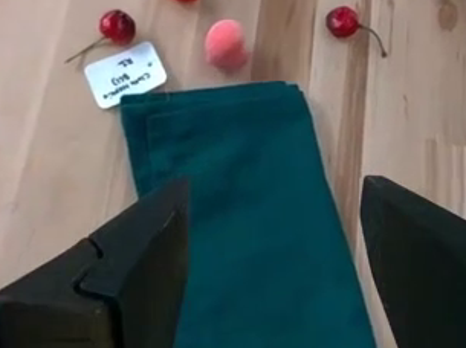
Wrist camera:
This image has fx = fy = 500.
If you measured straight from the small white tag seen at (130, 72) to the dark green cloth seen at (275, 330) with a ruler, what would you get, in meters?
0.192 m
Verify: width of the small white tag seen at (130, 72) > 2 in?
no
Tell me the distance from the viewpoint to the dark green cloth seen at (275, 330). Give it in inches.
11.8 in
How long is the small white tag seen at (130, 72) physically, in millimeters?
49 mm
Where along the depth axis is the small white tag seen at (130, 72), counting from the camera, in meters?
0.340 m
